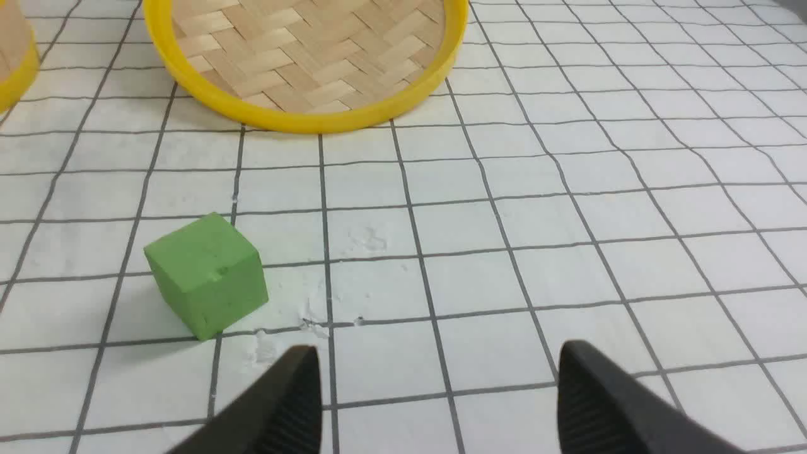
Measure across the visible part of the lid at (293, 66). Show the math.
Physical size ≈ 17.8 cm
Edge pixels: (166, 66), (451, 66)
Size in the image = 451 - 166 = 285 px
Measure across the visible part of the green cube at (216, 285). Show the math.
Physical size ≈ 4.6 cm
Edge pixels: (183, 226), (236, 321)
Size in the image = √((236 - 183)² + (321 - 226)²) = 109 px
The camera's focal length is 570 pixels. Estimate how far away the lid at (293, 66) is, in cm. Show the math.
Depth = focal length × physical size / size in the image = 570 × 17.8 / 285 = 35.6 cm
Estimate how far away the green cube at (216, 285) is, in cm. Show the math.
Depth = focal length × physical size / size in the image = 570 × 4.6 / 109 = 24.1 cm
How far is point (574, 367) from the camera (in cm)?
10.6
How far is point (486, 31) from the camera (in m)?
0.48
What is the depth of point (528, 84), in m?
0.42
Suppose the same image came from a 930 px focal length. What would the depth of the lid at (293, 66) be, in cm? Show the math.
Depth = focal length × physical size / size in the image = 930 × 17.8 / 285 = 58.1 cm
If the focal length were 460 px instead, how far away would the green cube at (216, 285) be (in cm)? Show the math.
Depth = focal length × physical size / size in the image = 460 × 4.6 / 109 = 19.4 cm
